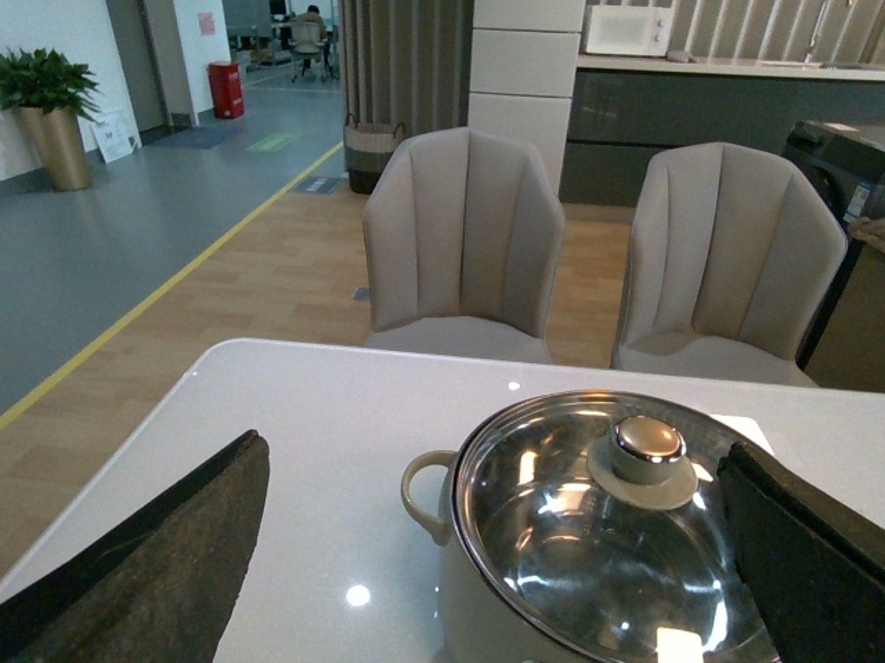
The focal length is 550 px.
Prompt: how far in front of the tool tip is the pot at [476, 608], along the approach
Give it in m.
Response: around 0.13 metres

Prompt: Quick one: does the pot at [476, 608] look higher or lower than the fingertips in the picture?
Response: lower

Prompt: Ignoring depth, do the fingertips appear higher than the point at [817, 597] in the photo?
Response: yes

